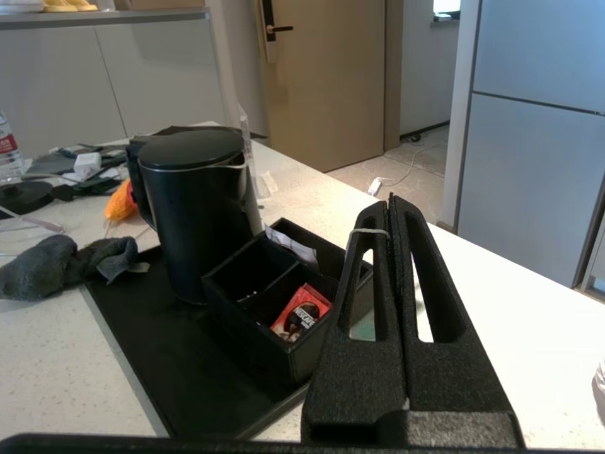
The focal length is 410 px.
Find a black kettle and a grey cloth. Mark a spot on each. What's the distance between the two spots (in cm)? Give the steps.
Black kettle: at (187, 166), depth ≈ 42.3 cm
Grey cloth: at (53, 267), depth ≈ 52.9 cm
Gap across the image ≈ 25.0 cm
Depth gap = 52.9 - 42.3 = 10.6 cm
Straight-line distance = sqrt(gap across the image^2 + depth gap^2) = sqrt(25.0^2 + 10.6^2) = 27.2 cm
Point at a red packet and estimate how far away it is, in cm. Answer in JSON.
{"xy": [307, 306], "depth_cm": 42.2}
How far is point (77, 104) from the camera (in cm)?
176.2
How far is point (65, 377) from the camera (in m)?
0.423
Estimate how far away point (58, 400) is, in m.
0.399
